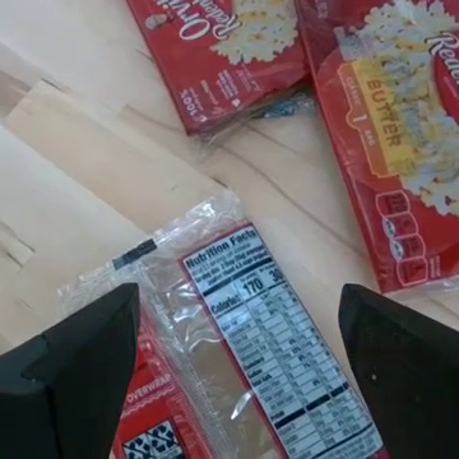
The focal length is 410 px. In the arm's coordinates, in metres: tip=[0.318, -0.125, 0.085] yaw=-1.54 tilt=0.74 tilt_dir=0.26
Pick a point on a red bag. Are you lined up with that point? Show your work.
Red bag: pixel (226, 49)
Where the gripper would land, going straight down: (266, 333)
Error right in the image ≈ -0.014 m
Error up in the image ≈ 0.157 m
Image right, in the arm's axes = (cos(yaw), sin(yaw)) = (cos(-1.54), sin(-1.54)) = (0.031, -1.000)
Image up, in the arm's axes = (-sin(yaw), cos(yaw)) = (1.000, 0.031)
Move = error right * image right + error up * image up = -0.014 * (0.031, -1.000) + 0.157 * (1.000, 0.031) = (0.157, 0.019) m
Goal = tip + move = (0.318, -0.125) + (0.157, 0.019) = (0.475, -0.106) m
Distance to move = sqrt(0.157^2 + 0.019^2) = 0.158 m
Lined up (within 0.02 m)? 0.158 >= 0.02, so no
